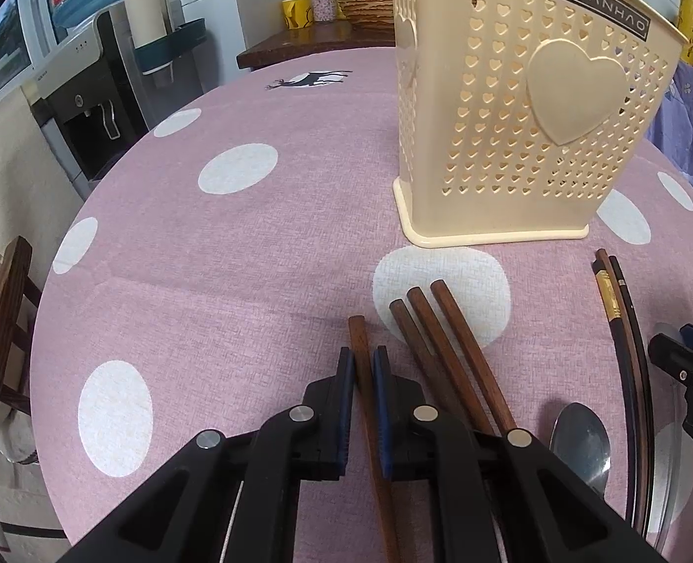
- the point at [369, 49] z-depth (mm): 405
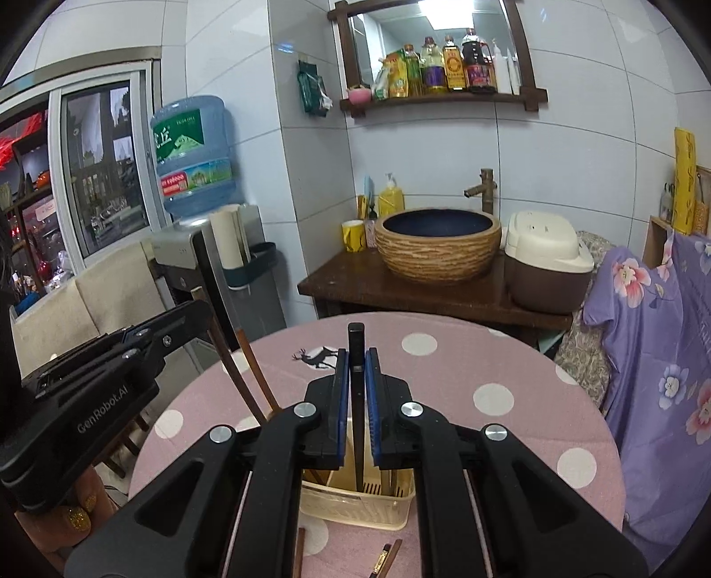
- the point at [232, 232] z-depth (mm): 668
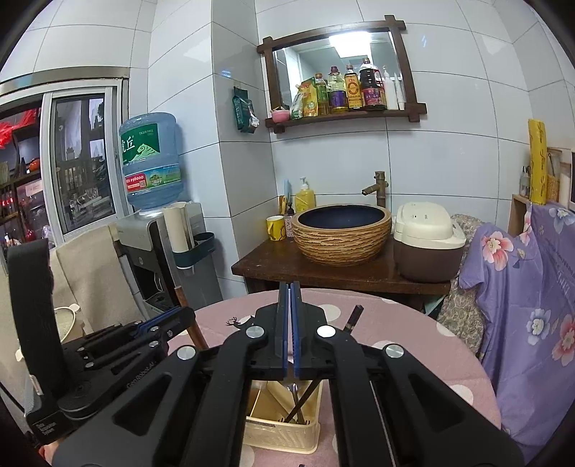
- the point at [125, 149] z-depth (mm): 640
